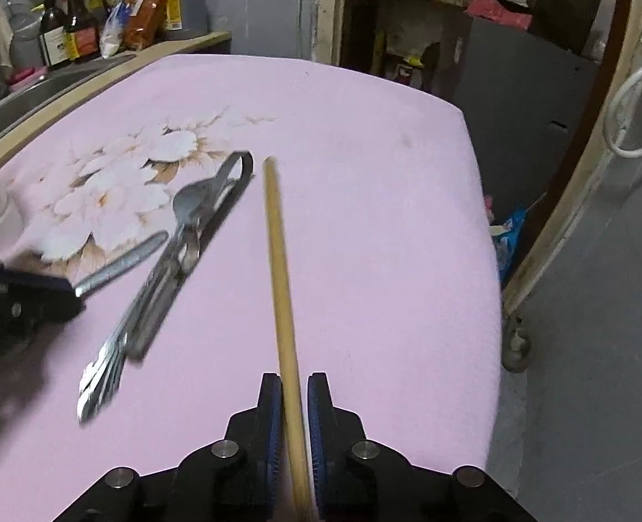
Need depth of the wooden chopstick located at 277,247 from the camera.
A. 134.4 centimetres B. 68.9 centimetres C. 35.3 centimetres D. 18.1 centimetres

D

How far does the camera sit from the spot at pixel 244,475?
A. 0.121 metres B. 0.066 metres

B

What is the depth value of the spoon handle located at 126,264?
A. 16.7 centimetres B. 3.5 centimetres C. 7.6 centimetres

A

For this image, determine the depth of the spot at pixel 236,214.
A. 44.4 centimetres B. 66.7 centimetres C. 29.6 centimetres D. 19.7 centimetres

D

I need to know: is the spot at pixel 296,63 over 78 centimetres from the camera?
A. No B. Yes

A

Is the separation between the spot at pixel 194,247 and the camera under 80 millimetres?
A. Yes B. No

B

